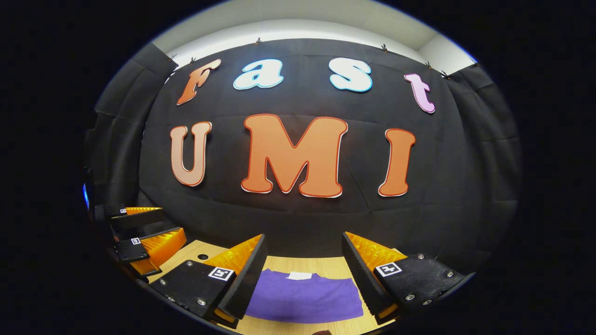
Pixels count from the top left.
1. Compute the depth of the black cloth wall seen at (298, 218) in camera coordinates.
Close to 529 mm.
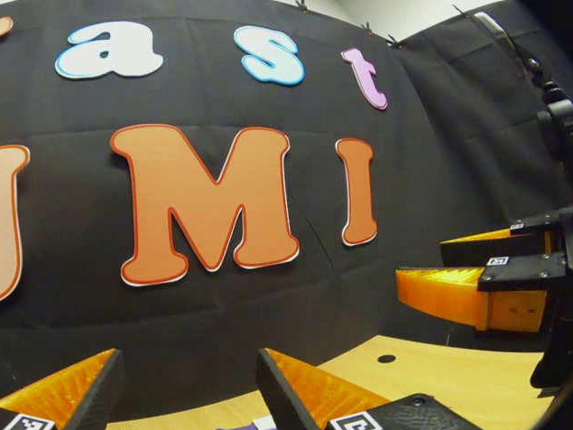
2. Compute the depth of pixel (342, 406) in camera coordinates.
Close to 84 mm.
